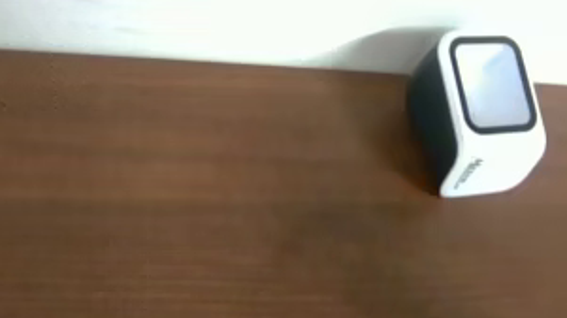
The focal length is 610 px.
depth to the spot at pixel column 545, row 19: 61.0 centimetres.
closer one (the spot at pixel column 338, row 302, the spot at pixel column 468, row 29): The spot at pixel column 338, row 302.
the spot at pixel column 132, row 253 distance to camera: 43.6 centimetres.
the spot at pixel column 466, row 140 depth (from camera): 51.3 centimetres.
